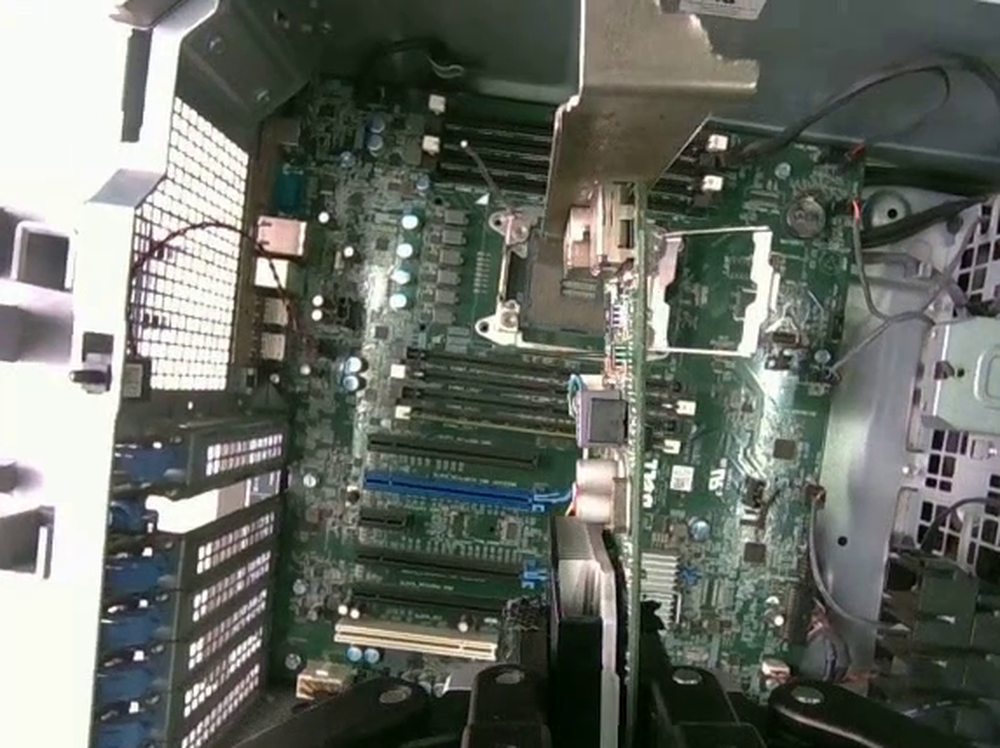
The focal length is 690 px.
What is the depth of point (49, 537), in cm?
34.6
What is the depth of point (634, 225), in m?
0.128
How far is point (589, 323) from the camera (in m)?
0.364
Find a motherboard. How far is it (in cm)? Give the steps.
Position in the image: (437, 375)
Edge pixels: (272, 381), (820, 444)
Apparent size = √((820 - 272)² + (444 - 381)²) = 552 px
Actual size ≈ 29.5 cm
Depth = focal length · actual size / apparent size = 690 · 29.5 / 552 = 36.9 cm
